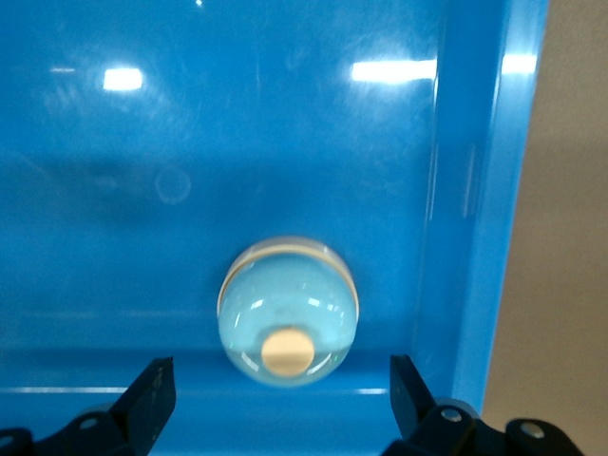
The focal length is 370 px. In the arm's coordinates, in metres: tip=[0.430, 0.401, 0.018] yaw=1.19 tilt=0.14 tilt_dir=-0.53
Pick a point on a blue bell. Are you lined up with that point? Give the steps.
Blue bell: pixel (287, 311)
Spot straight below the gripper: (281, 363)
Offset right in the image ≈ 0.005 m
Offset up in the image ≈ 0.034 m
Image right, in the arm's axes = (cos(yaw), sin(yaw)) = (cos(1.19), sin(1.19)) = (0.372, 0.928)
Image up, in the arm's axes = (-sin(yaw), cos(yaw)) = (-0.928, 0.372)
Move = offset right × image right + offset up × image up = 0.005 × (0.372, 0.928) + 0.034 × (-0.928, 0.372) = (-0.030, 0.017) m
Goal = tip + move = (0.430, 0.401) + (-0.030, 0.017) = (0.400, 0.418) m
Distance to move = √((-0.030)² + 0.017²) = 0.034 m
Lined up (within 0.02 m)? 0.034 ≥ 0.02, so no
